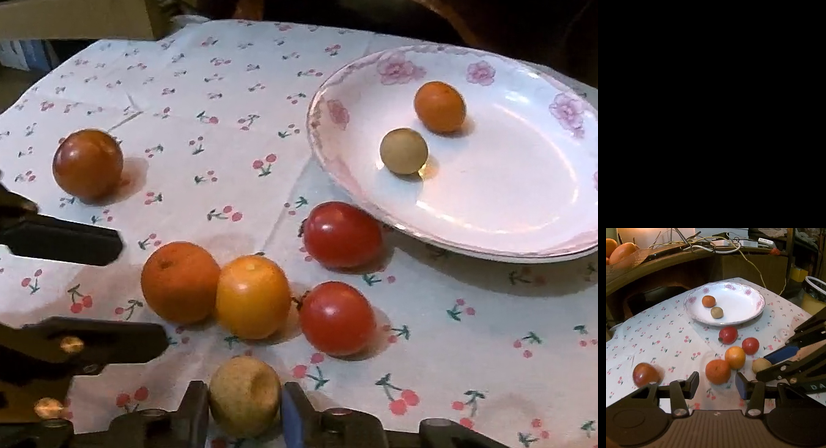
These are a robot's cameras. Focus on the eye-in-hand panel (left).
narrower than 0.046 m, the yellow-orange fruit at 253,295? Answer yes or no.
yes

